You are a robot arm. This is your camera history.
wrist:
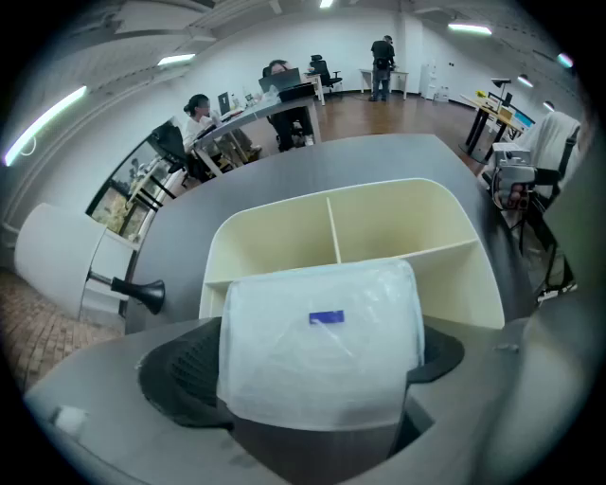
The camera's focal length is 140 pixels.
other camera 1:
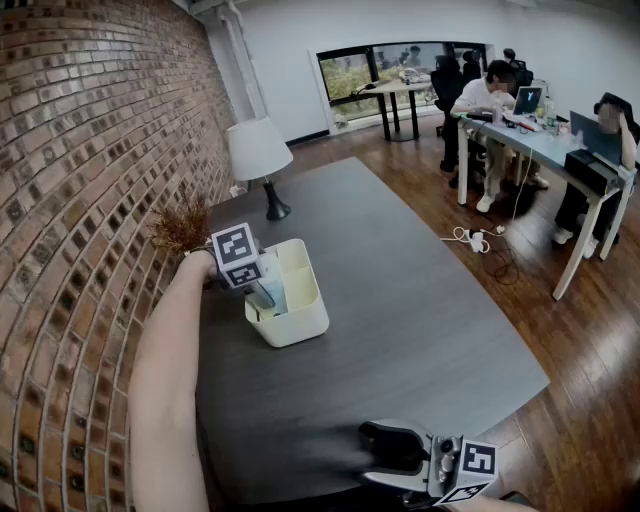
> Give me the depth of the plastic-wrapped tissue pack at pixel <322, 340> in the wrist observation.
6.0 centimetres.
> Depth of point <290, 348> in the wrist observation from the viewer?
6.0 centimetres.
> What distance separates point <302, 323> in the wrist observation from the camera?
6.5 centimetres.
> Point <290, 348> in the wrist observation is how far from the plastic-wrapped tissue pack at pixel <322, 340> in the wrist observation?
1.6 centimetres.
